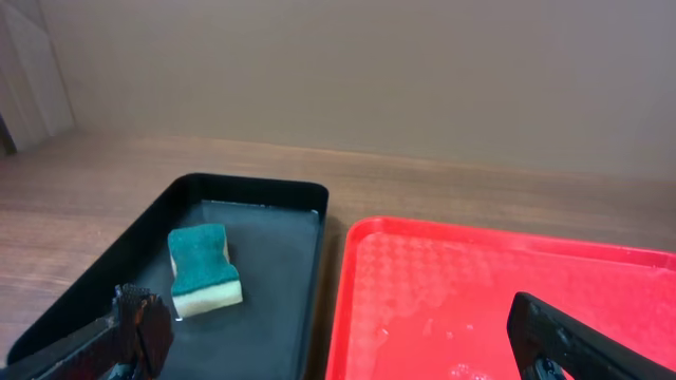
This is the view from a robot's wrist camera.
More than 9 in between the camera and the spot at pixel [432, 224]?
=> yes
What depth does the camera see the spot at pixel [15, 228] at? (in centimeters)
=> ~37.7 cm
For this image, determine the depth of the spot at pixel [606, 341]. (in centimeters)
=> ~6.5 cm
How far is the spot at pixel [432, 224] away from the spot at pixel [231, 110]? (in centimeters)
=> ~40.0 cm
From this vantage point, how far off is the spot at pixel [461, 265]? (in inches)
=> ~14.5 in
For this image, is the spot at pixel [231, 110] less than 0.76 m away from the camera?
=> yes
